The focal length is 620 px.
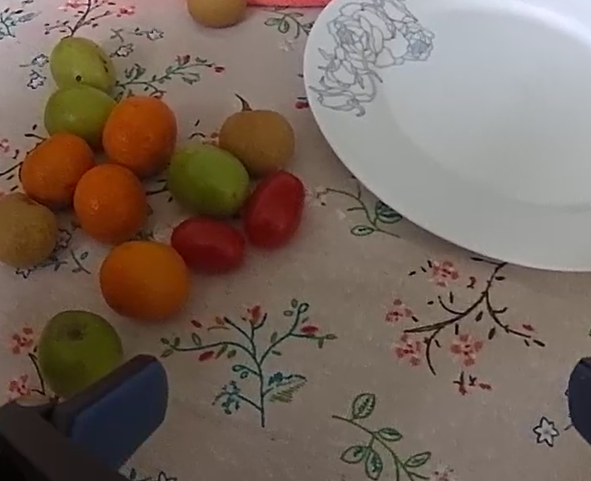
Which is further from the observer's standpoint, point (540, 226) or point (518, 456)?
point (540, 226)

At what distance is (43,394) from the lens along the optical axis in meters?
0.20

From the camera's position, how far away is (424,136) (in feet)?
0.85

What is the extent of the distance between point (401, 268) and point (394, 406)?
52mm

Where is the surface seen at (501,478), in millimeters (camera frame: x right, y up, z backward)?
(67, -80, -188)

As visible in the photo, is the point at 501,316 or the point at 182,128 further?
the point at 182,128

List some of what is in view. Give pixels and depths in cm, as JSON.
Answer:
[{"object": "green fruit", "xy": [81, 350], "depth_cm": 18.5}, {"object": "empty white plate", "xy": [514, 111], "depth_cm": 27.0}]

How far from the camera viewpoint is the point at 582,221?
0.750 ft

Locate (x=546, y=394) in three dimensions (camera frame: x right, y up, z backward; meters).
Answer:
(0.087, -0.055, -0.202)

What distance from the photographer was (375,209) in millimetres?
242

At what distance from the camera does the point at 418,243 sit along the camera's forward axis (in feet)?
0.76

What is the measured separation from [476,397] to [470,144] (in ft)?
0.36

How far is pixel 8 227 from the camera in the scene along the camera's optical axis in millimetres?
219

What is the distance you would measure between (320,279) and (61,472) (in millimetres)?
161

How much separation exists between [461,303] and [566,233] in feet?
0.17

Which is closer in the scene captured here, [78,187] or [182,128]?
[78,187]

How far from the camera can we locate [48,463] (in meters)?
0.07

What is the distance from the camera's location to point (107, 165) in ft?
0.75
